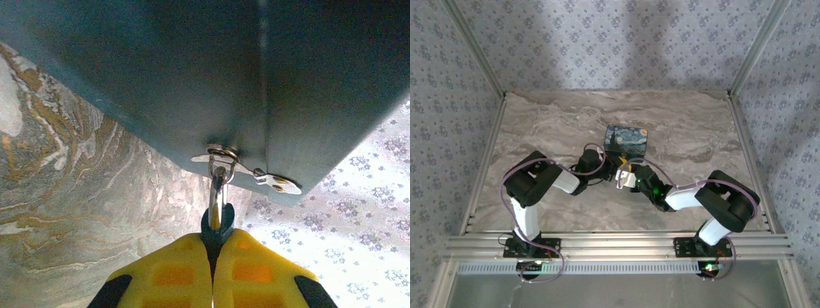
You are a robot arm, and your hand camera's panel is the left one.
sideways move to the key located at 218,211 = 0.002 metres to the right
